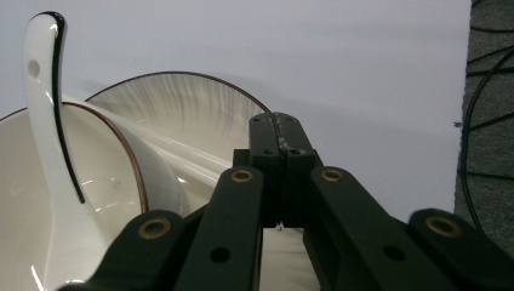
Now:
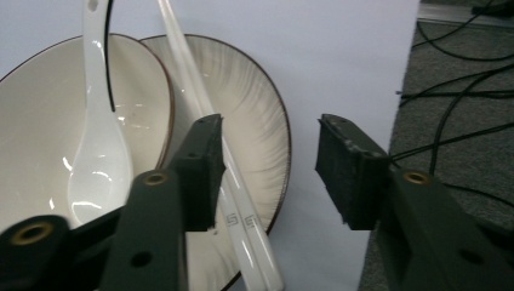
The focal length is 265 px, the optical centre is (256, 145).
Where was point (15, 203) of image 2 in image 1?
out of view
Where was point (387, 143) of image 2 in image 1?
[452, 198]
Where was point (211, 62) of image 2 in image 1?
[208, 103]
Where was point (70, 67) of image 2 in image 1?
[25, 145]
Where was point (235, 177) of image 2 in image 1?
hidden
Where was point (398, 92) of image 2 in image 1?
[457, 124]
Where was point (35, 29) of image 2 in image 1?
[16, 69]
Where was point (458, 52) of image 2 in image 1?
[484, 25]
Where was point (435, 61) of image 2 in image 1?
hidden
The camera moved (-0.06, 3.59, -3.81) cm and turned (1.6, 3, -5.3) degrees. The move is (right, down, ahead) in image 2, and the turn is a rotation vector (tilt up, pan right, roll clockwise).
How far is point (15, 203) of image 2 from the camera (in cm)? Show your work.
In image 1: out of view, so can't triangulate
Estimated depth ≈ 13.4 cm
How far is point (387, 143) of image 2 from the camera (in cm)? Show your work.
In image 1: (452, 198)
Lens distortion: small
With the camera's turn undone = (452, 198) rotated by (-1.6, -3, 5.3) degrees = (427, 220)
Disparity in y = 220 − 143 = 77 px
Pixels from centre = 220 − 145 = 75 px
Depth = (focal length × move down − pixels from centre × move ahead) / disparity = (265 × 3.59 − 75 × (-3.81)) / 77 = (951.35 − (-285.75)) / 77 = 1237.1 / 77 = 16.1 cm
